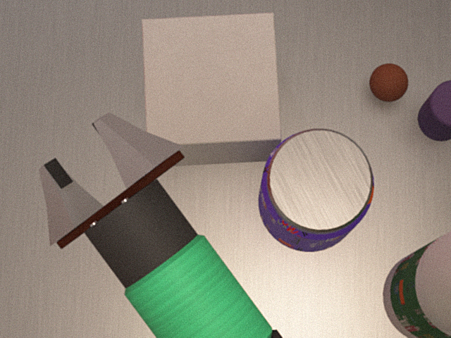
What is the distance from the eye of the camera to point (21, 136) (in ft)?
2.892

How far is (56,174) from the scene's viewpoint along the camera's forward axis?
2.234 ft

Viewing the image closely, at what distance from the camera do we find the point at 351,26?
2.948 feet

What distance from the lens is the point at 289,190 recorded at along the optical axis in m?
0.756

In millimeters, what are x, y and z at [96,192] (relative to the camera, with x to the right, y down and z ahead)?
(-108, 20, 873)

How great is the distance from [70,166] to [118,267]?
24.3cm

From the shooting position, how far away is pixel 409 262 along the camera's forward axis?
2.495 feet

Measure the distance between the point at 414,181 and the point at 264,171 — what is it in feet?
0.530

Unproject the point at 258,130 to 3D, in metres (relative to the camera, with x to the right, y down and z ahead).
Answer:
(0.025, -0.029, 0.791)

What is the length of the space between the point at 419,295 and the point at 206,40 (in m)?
0.257

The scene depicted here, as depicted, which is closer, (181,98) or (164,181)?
(181,98)

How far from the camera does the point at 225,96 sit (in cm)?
79.6

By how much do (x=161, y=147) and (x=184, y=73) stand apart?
17.2cm

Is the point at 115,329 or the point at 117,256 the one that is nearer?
the point at 117,256

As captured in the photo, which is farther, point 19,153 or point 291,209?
point 19,153

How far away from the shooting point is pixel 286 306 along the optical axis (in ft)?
2.807

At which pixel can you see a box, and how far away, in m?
[213,86], 0.798 m

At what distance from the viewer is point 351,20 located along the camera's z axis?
2.951ft

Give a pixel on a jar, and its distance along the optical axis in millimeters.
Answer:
(315, 189), 756 millimeters
